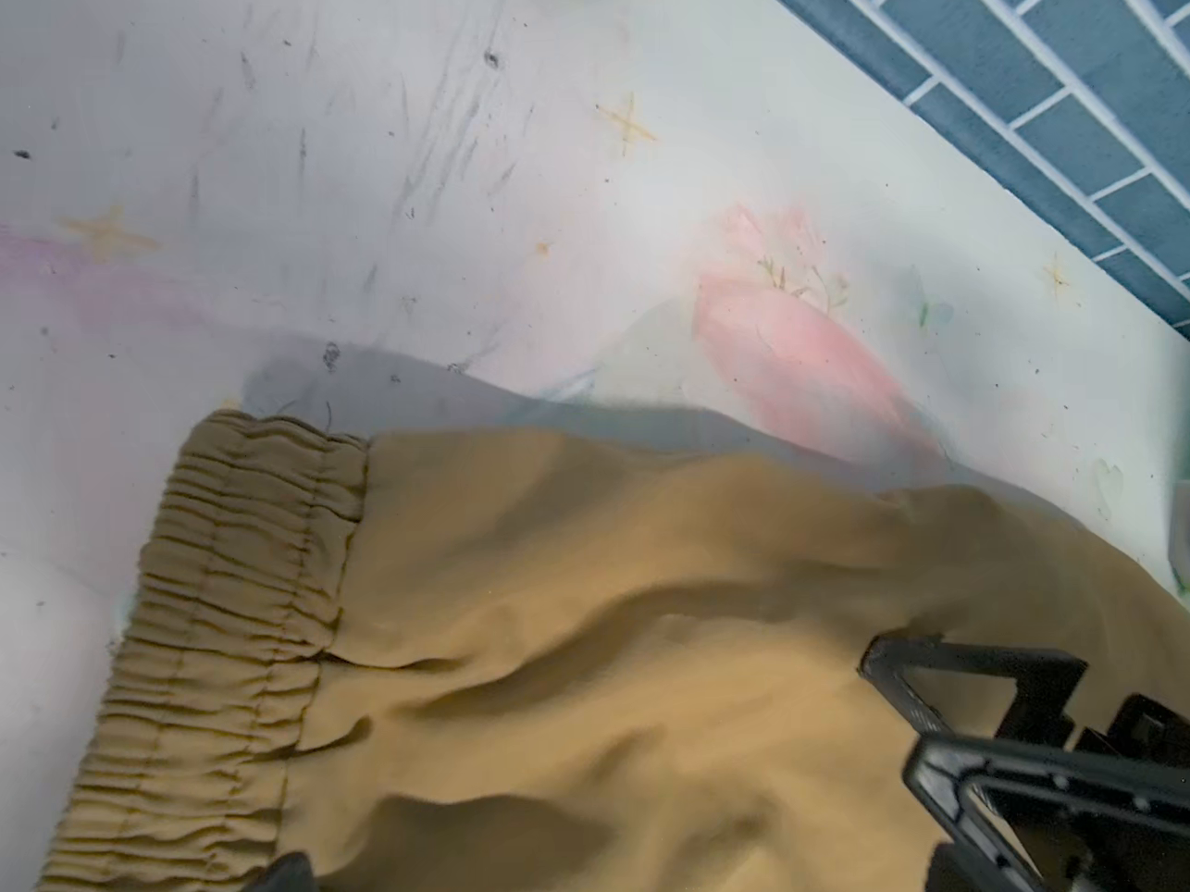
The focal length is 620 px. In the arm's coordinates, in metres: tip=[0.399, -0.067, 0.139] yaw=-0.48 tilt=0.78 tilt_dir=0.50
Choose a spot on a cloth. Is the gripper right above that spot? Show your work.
Cloth: pixel (486, 666)
Going straight down, the gripper lands at: (441, 745)
Error right in the image ≈ 0.013 m
Error up in the image ≈ 0.021 m
Image right, in the arm's axes = (cos(yaw), sin(yaw)) = (cos(-0.48), sin(-0.48)) = (0.887, -0.462)
Image up, in the arm's axes = (-sin(yaw), cos(yaw)) = (0.462, 0.887)
Move = error right × image right + error up × image up = 0.013 × (0.887, -0.462) + 0.021 × (0.462, 0.887) = (0.021, 0.013) m
Goal = tip + move = (0.399, -0.067) + (0.021, 0.013) = (0.420, -0.054) m
Length of the move = √(0.021² + 0.013²) = 0.025 m
Lined up (within 0.02 m)? 0.025 ≥ 0.02, so no
